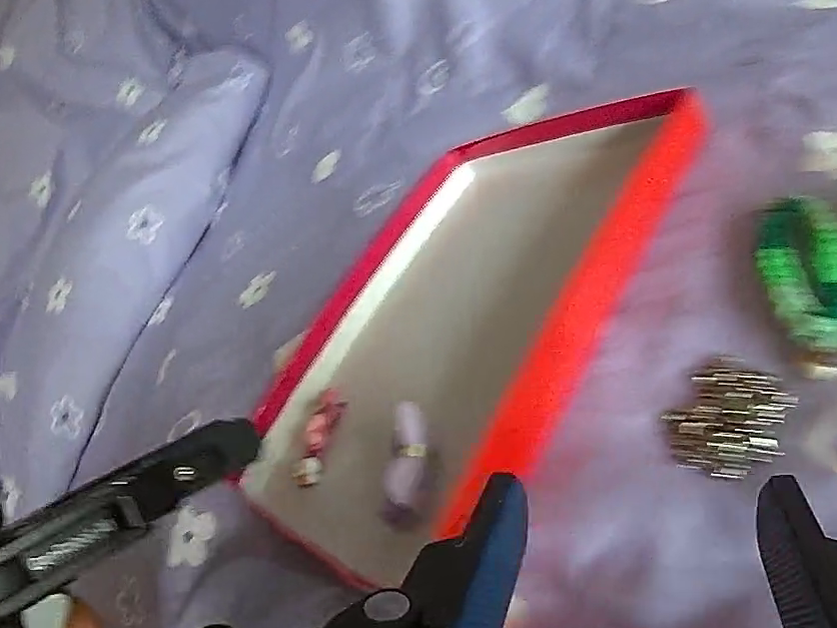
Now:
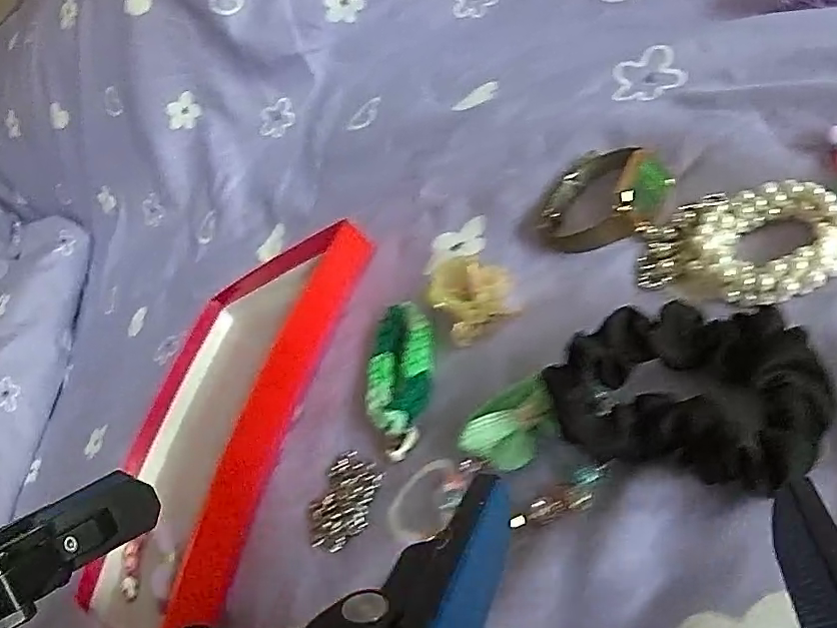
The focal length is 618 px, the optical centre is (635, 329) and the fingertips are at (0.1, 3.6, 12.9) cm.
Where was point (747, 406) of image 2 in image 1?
out of view
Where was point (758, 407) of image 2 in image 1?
out of view
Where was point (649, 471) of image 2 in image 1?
out of view
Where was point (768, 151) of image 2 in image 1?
out of view
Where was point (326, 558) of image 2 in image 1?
[712, 484]
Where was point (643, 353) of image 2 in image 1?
out of view
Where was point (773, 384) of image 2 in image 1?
out of view
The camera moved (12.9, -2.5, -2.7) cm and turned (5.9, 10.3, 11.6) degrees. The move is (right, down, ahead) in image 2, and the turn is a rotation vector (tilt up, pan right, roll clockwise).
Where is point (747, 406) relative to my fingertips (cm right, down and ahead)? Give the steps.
In image 1: out of view, so can't triangulate
Depth by eye ≈ 17.1 cm
Right of the camera = (x − centre x) × depth / focal length = (747 − 635) × 17.1 / 618 = 3.1 cm
Down from the camera = (y − centre y) × depth / focal length = (406 − 329) × 17.1 / 618 = 2.1 cm
From the fingertips = (right, down, depth) − fingertips = (3.1, 2.1, 17.1) − (0.1, 3.6, 12.9) = (3.0, -1.5, 4.2) cm
Between the fingers? no
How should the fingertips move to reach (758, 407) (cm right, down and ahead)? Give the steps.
In image 1: out of view, so can't triangulate
Depth by eye ≈ 16.9 cm
Right of the camera = (x − centre x) × depth / focal length = (758 − 635) × 16.9 / 618 = 3.4 cm
Down from the camera = (y − centre y) × depth / focal length = (407 − 329) × 16.9 / 618 = 2.1 cm
From the fingertips = (right, down, depth) − fingertips = (3.4, 2.1, 16.9) − (0.1, 3.6, 12.9) = (3.3, -1.5, 4.0) cm
Between the fingers? no
